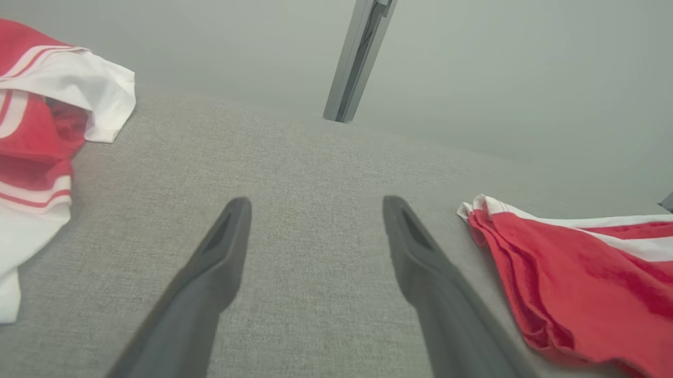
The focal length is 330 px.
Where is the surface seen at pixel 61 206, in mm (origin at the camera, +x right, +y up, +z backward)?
(-166, -11, -189)

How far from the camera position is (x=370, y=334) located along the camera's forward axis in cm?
20.1

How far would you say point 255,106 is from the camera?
418 mm

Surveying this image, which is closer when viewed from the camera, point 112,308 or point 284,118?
point 112,308

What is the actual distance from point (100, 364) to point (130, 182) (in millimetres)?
134

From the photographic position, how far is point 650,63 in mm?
712

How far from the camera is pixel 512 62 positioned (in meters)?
0.696

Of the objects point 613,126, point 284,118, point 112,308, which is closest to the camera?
point 112,308

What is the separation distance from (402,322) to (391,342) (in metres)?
0.017

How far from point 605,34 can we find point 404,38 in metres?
0.414

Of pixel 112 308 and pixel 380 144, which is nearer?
pixel 112 308

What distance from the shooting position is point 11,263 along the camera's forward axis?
0.530ft

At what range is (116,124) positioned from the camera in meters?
0.288

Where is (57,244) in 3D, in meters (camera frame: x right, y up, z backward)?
(-0.166, -0.033, -0.187)

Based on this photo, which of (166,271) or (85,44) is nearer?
(166,271)

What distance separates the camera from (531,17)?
642mm

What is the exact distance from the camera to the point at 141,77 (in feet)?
2.106

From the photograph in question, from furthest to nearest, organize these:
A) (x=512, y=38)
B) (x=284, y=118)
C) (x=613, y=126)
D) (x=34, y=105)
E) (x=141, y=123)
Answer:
(x=613, y=126), (x=512, y=38), (x=284, y=118), (x=141, y=123), (x=34, y=105)

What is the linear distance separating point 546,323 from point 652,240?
19.3cm

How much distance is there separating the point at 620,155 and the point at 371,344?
3.248 ft

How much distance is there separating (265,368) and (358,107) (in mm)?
643

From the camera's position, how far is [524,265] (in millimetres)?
268

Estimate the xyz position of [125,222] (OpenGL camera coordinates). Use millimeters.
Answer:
(-139, -22, -212)
